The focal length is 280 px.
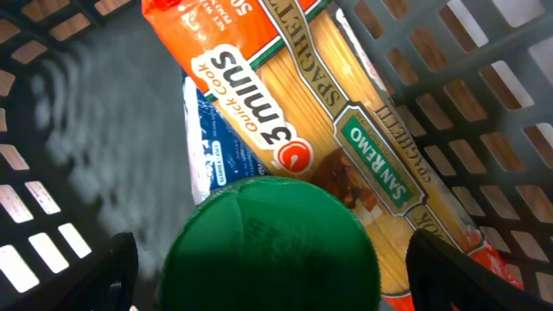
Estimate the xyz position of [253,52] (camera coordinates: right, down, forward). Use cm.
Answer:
(-1.0, -4.8, 13.3)

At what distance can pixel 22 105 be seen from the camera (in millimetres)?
231

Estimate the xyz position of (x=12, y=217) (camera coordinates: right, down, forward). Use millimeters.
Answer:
(-159, 38, 169)

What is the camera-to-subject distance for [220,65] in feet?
0.439

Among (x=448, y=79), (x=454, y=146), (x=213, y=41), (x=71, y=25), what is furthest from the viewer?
(x=71, y=25)

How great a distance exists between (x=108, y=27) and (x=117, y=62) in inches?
1.32

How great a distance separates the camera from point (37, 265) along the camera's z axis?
163 mm

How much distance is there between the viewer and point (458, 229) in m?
0.189

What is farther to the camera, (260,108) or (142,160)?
(142,160)

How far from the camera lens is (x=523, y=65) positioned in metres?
0.134

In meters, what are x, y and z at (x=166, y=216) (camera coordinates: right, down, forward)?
(-0.093, 0.054, 0.243)

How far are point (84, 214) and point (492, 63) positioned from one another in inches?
11.53

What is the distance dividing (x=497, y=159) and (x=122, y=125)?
28.4 centimetres

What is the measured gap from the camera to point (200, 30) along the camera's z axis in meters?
0.128

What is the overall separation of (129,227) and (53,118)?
115mm

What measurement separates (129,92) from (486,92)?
0.265m

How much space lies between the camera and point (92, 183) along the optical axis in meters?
0.238

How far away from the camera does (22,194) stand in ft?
0.603

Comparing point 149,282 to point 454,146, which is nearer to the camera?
point 454,146

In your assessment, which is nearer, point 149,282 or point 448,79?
point 448,79

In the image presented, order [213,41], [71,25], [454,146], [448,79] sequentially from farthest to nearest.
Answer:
[71,25] > [454,146] > [448,79] > [213,41]

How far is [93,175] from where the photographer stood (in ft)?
0.783

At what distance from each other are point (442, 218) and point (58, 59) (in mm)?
333
